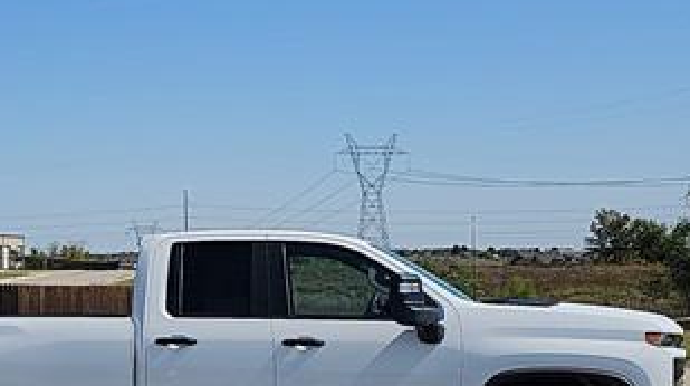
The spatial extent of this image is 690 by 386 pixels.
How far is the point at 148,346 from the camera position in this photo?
30.7 ft

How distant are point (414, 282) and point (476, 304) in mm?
451

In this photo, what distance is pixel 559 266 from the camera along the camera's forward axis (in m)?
73.8

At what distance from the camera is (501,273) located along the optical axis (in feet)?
182

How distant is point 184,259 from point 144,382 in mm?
930

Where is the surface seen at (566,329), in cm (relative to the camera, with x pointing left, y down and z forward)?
(-147, 91, 954)

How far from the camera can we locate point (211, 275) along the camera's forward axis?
9730mm

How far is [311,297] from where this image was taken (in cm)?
967

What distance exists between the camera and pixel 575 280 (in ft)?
199

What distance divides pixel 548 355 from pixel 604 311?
22.6 inches

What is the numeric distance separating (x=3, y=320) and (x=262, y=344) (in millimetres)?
1774

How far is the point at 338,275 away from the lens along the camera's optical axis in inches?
386

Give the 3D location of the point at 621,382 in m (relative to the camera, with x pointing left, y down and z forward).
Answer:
(-1.84, 1.27, 9.55)

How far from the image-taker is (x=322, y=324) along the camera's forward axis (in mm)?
9516

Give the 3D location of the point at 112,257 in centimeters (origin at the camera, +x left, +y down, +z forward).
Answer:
(1282, 356, 7759)

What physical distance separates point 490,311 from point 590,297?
140 feet

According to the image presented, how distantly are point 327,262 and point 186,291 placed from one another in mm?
995

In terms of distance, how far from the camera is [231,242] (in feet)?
32.3
